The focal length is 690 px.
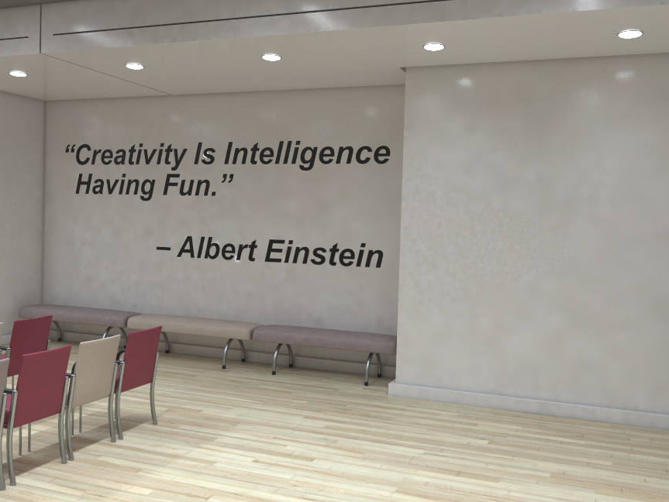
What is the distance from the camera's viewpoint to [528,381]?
22.7ft

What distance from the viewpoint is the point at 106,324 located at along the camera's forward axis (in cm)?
914

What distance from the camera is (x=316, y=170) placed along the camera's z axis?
8.61m

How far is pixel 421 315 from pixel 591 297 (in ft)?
5.61

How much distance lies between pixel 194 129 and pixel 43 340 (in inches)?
151

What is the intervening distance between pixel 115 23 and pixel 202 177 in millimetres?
2779

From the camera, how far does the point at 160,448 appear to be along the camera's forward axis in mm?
5494

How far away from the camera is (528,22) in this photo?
5.52 meters

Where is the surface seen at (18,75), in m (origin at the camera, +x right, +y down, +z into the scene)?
(-3.75, -2.09, 8.19)

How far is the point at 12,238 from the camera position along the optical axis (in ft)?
31.9

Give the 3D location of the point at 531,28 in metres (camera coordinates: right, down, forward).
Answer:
(1.63, -1.85, 5.69)

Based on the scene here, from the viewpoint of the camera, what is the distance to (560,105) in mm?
6723

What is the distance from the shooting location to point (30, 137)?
32.6ft

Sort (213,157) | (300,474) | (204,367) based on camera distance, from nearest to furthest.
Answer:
(300,474) → (204,367) → (213,157)

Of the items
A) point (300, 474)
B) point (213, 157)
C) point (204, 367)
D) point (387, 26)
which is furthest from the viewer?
point (213, 157)

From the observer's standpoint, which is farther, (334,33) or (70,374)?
(334,33)

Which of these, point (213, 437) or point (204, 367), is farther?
point (204, 367)

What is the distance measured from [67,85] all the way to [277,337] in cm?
424

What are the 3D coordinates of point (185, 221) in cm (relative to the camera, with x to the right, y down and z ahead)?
(-202, -40, 933)

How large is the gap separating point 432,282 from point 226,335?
2759 mm

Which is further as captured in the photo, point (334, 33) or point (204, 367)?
point (204, 367)

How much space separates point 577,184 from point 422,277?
71.4 inches

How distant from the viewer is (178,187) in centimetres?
936
